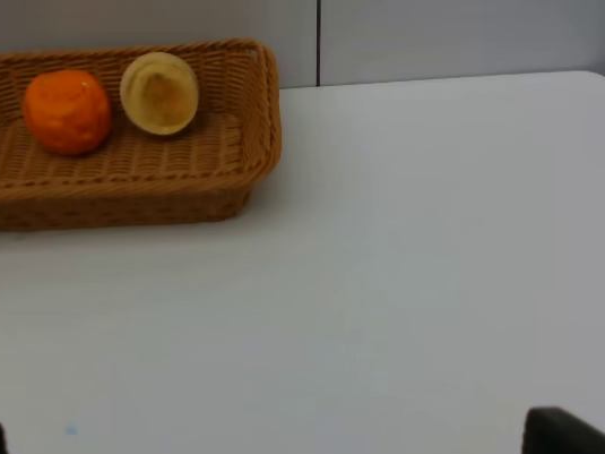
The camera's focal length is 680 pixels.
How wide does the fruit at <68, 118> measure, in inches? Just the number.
2.7
